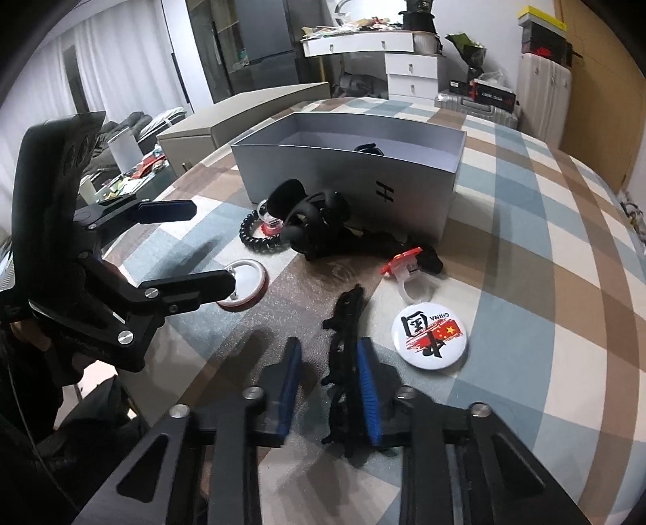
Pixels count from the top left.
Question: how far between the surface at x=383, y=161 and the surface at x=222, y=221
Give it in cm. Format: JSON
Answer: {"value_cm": 16.3}

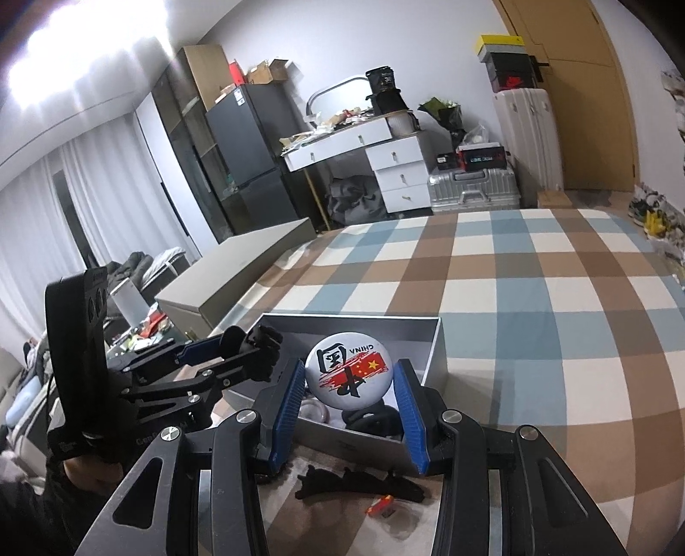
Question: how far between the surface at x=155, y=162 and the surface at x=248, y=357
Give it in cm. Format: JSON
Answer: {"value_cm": 337.9}

